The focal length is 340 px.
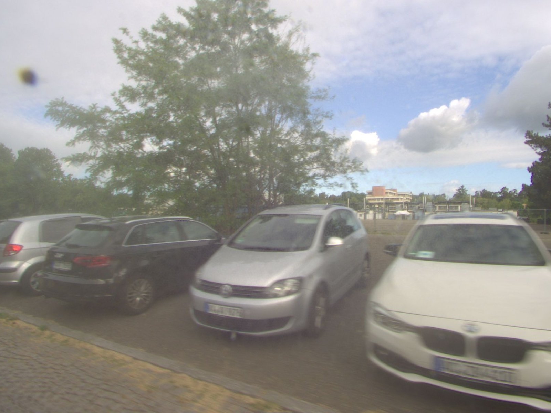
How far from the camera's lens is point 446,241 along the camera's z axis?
4.99 m

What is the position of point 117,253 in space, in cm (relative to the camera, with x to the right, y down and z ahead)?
(-230, 65, 497)

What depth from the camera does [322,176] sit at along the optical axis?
17415 mm

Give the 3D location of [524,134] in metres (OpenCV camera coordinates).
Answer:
(29.39, -8.21, 39.21)

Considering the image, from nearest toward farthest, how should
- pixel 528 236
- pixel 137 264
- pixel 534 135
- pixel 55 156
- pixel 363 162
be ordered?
pixel 528 236, pixel 137 264, pixel 363 162, pixel 534 135, pixel 55 156

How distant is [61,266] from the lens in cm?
514

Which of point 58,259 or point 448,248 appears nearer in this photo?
point 448,248

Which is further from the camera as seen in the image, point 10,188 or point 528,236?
point 10,188

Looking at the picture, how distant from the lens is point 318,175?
59.5 feet

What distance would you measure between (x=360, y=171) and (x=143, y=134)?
8.79 m

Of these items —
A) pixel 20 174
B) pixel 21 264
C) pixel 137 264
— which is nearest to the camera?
pixel 137 264

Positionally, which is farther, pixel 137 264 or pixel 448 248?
pixel 137 264

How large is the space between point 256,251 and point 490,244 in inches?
125

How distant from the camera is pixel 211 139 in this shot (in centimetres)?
1175

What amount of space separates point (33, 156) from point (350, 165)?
175ft

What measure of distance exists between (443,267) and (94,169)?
980cm

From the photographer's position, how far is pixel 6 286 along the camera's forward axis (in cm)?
719

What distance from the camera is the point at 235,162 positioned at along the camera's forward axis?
11.7 metres

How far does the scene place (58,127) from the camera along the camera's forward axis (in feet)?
36.1

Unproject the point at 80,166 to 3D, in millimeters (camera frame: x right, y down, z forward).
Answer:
(-5573, -1110, 9816)

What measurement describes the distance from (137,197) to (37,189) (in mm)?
53065

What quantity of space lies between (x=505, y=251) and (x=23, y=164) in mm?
61977

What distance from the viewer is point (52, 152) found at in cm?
5517
